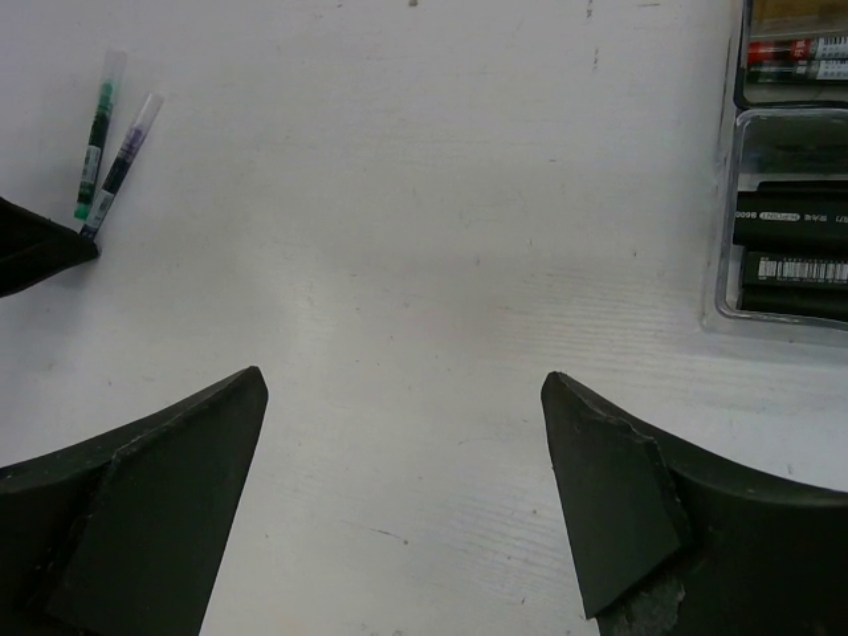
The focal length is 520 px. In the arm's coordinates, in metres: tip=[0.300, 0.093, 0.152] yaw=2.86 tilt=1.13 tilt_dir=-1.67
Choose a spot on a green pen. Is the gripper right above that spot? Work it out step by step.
Green pen: at (115, 58)
Where the gripper would land: (503, 407)
Gap right in the image ≈ -0.315 m
Gap up in the image ≈ 0.287 m
Image right, in the arm's axes = (cos(yaw), sin(yaw)) = (cos(2.86), sin(2.86)) = (-0.961, 0.278)
Image up, in the arm's axes = (-sin(yaw), cos(yaw)) = (-0.278, -0.961)
Move = gap right × image right + gap up × image up = -0.315 × (-0.961, 0.278) + 0.287 × (-0.278, -0.961) = (0.223, -0.363) m
New position = tip + move = (0.300, 0.093) + (0.223, -0.363) = (0.523, -0.270) m
Length of the move = √(0.223² + (-0.363)²) = 0.426 m
Lined up (within 0.02 m)? 0.426 ≥ 0.02, so no
